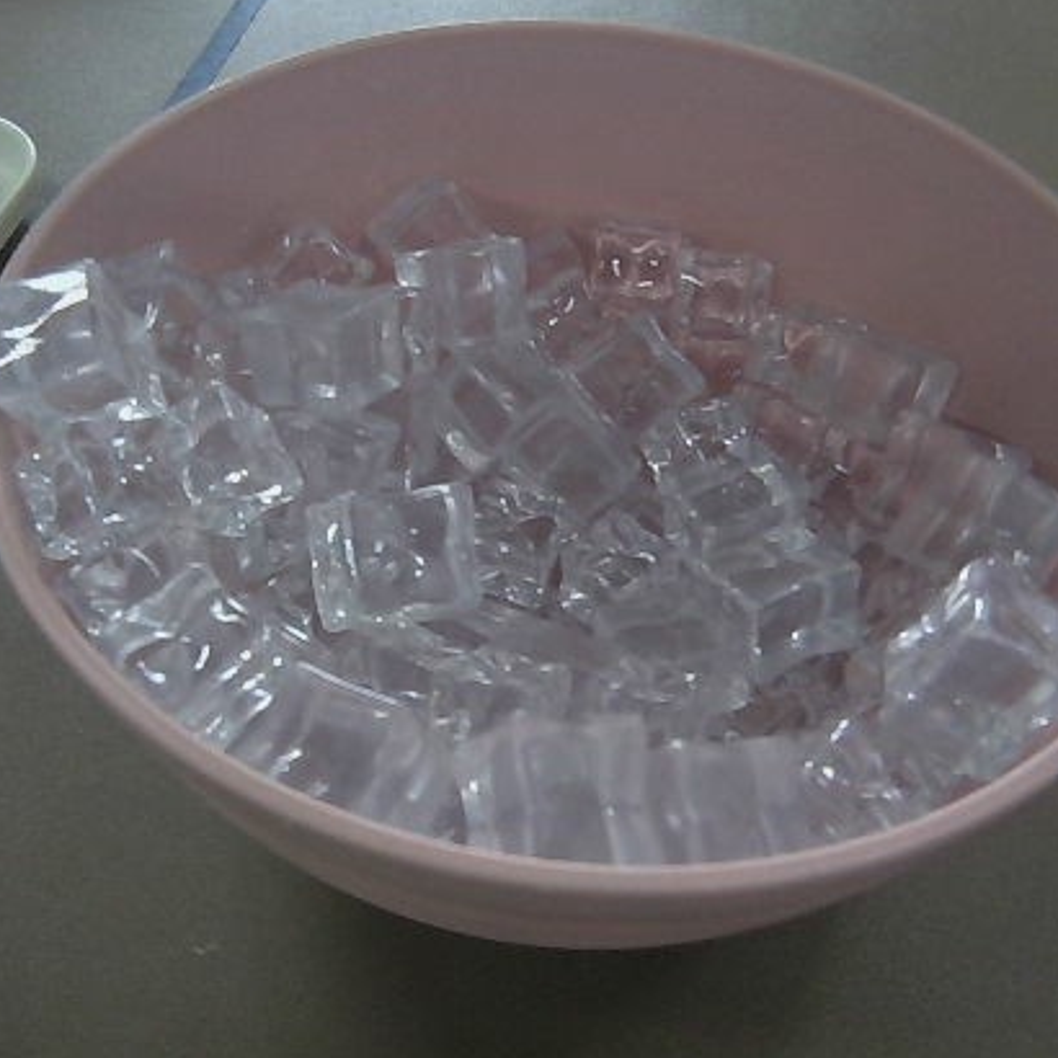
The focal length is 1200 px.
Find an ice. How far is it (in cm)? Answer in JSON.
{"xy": [396, 558], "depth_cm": 20.7}
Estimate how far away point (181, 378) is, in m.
0.217
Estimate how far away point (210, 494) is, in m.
0.198
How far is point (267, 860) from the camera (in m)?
0.240
